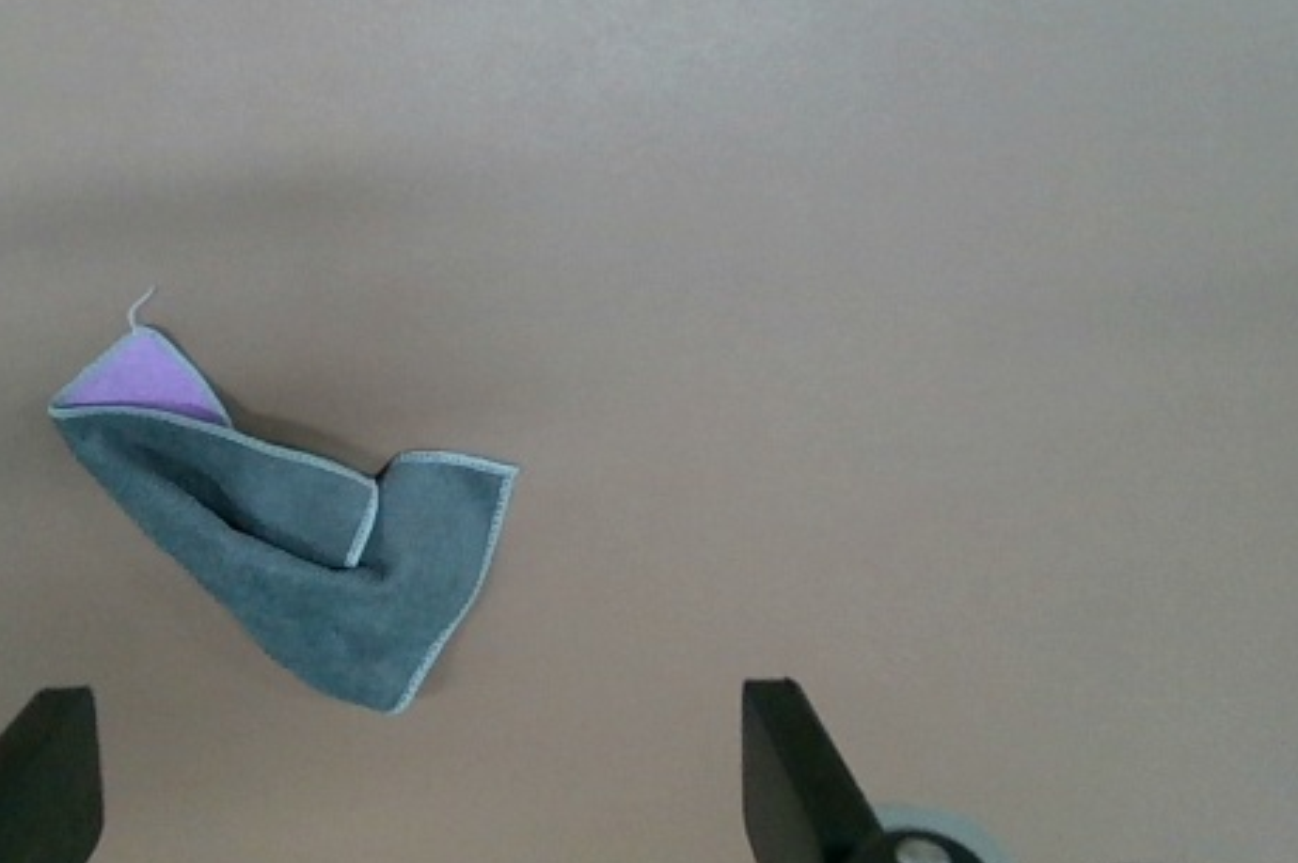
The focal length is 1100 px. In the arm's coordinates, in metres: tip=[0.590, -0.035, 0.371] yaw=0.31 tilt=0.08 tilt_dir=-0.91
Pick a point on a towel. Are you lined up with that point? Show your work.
Towel: pixel (280, 534)
Where the gripper would land: (446, 272)
Offset right in the picture ≈ -0.084 m
Offset up in the picture ≈ -0.125 m
Picture right, in the arm's axes = (cos(yaw), sin(yaw)) = (cos(0.31), sin(0.31)) = (0.952, 0.305)
Picture up, in the arm's axes = (-sin(yaw), cos(yaw)) = (-0.305, 0.952)
Move = offset right · picture right + offset up · picture up = -0.084 · (0.952, 0.305) + (-0.125) · (-0.305, 0.952) = (-0.042, -0.145) m
New position = tip + move = (0.590, -0.035) + (-0.042, -0.145) = (0.548, -0.180) m
Length of the move = √((-0.042)² + (-0.145)²) = 0.151 m
Lined up (within 0.02 m)? 0.151 ≥ 0.02, so no
